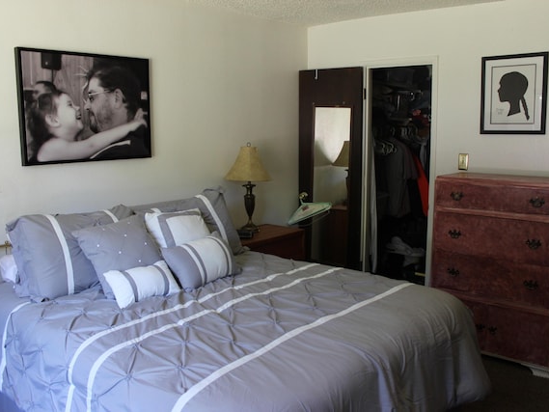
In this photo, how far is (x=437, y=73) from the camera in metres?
4.08

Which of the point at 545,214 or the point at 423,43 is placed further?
the point at 423,43

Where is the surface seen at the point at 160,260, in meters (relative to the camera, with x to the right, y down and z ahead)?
(-0.58, 0.28, 2.81)

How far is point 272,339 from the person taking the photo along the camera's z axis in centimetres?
212

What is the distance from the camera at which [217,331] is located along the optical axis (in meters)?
2.21

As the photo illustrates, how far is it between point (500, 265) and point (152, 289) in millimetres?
2154

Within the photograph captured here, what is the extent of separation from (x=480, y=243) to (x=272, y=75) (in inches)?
83.9

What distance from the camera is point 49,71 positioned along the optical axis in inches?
120

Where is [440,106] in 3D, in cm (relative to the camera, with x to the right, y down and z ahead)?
(125, -75, 409)

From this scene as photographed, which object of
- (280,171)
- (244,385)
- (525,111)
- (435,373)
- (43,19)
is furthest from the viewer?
(280,171)

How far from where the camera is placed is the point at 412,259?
16.5 ft

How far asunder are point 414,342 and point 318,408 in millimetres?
673

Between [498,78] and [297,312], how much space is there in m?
2.43

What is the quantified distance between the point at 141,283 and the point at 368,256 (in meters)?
2.67

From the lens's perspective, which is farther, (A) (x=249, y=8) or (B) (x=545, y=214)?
(A) (x=249, y=8)

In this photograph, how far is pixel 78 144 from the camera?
126 inches

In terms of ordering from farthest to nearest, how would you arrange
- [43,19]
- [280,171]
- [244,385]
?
[280,171] → [43,19] → [244,385]

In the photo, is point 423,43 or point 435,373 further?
point 423,43

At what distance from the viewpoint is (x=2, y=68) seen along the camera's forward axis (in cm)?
288

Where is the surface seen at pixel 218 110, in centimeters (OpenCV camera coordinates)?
(-42, -71, 406)

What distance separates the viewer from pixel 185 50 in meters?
3.79

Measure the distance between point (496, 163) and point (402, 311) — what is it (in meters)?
1.93

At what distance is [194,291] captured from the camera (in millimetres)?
2724
